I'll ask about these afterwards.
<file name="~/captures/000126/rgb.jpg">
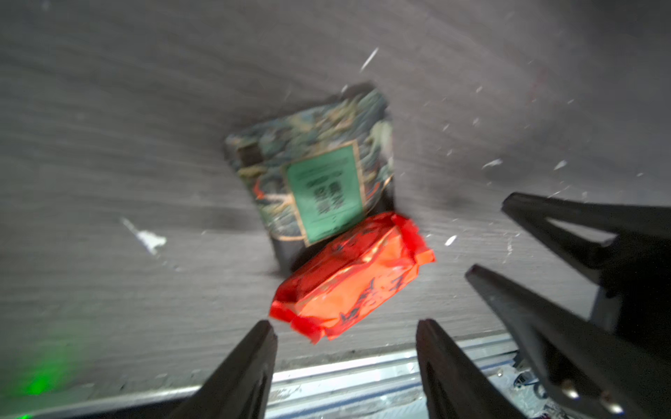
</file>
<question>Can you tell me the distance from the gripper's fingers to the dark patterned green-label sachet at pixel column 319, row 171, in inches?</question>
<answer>2.6 inches</answer>
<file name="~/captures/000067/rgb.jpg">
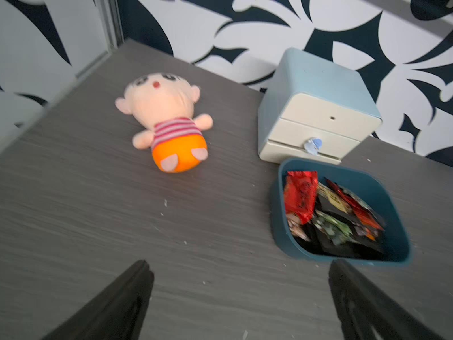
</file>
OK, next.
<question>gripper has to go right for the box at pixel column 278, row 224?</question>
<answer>yes</answer>
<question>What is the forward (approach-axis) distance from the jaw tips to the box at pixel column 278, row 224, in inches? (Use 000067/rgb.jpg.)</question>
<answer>6.6 inches</answer>
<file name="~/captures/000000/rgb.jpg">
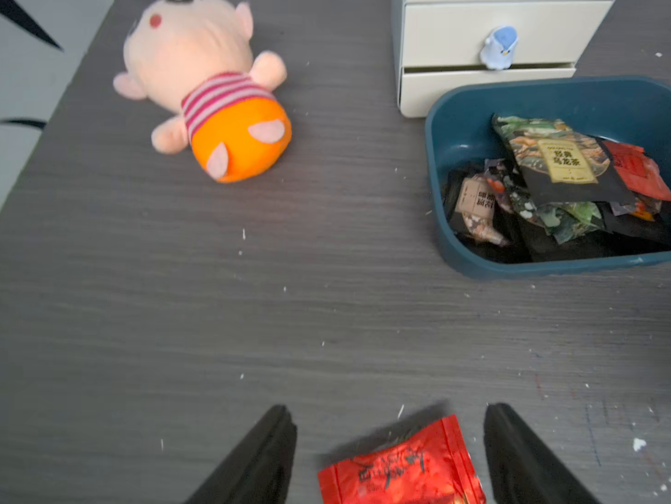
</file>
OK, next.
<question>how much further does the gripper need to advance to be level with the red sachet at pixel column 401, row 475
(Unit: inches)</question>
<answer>2.4 inches</answer>
